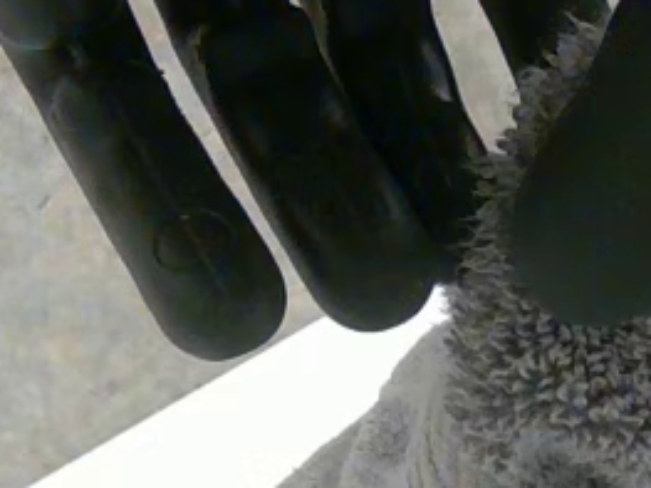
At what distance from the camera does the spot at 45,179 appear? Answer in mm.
634 millimeters, roughly.
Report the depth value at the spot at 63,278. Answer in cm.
Estimated at 64.2 centimeters.
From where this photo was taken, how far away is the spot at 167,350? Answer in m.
The camera is 0.659 meters from the spot at 167,350.
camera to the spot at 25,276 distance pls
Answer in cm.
It's roughly 63.7 centimeters from the lens.
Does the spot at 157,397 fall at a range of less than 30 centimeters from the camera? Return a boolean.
False
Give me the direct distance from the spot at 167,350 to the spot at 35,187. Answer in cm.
roughly 12.9 centimeters
